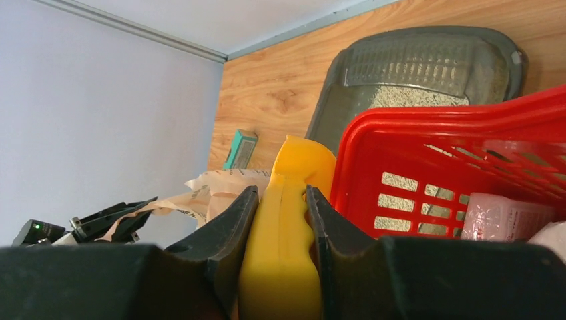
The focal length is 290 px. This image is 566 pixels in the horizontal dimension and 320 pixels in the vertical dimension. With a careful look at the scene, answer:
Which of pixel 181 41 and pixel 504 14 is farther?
pixel 181 41

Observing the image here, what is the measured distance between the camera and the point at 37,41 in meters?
0.778

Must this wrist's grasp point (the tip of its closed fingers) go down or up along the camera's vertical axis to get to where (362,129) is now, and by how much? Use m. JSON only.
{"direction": "up", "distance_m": 0.036}

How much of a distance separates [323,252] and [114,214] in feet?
1.645

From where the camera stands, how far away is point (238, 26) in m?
0.772

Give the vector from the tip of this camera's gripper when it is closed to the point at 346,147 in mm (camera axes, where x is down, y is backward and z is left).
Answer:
(-25, -32, -48)

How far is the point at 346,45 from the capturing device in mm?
534

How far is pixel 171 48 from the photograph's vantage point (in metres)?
0.965

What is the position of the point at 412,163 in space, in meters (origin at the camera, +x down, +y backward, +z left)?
(0.003, -0.201, -0.094)

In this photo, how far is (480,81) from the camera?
27.1 centimetres

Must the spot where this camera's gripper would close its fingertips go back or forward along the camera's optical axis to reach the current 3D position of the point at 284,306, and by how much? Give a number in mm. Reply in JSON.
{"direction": "back", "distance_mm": 70}

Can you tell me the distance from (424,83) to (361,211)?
0.689 feet

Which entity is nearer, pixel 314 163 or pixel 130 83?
pixel 314 163

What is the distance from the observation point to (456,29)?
11.94 inches

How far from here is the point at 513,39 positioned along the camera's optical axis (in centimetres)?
31.8

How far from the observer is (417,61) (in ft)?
1.093

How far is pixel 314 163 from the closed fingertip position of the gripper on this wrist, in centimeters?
4.6

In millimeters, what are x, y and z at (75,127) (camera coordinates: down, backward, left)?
(-94, -848, 613)

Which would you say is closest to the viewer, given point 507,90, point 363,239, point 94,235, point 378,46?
point 363,239

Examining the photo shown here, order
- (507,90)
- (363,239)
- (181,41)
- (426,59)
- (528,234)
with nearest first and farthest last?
1. (363,239)
2. (528,234)
3. (507,90)
4. (426,59)
5. (181,41)

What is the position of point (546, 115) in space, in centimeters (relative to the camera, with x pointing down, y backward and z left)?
(-1.6, -10.5, -9.9)

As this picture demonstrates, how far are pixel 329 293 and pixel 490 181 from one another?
221mm

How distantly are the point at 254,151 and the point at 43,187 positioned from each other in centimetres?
63.3

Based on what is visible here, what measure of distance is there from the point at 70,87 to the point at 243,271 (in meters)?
0.989

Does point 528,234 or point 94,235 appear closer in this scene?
point 528,234

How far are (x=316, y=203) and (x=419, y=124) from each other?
0.248 ft

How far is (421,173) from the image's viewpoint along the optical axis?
208mm
